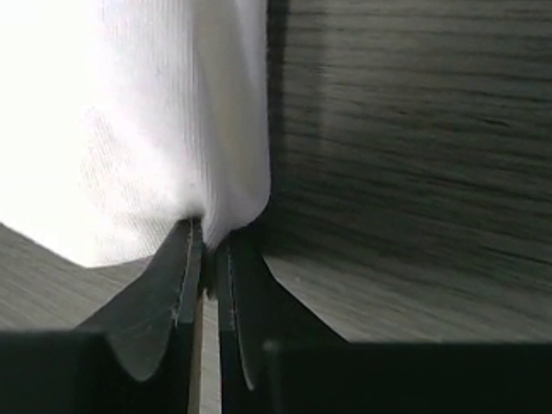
From the lens, pixel 389,339 is about 14 cm away.
From the lens, pixel 225,80 is about 12 cm away.
From the lens, pixel 542,135 is about 9 cm away.
From the lens, pixel 21,172 is about 18 cm away.
From the lens, pixel 385,188 is about 12 cm away.
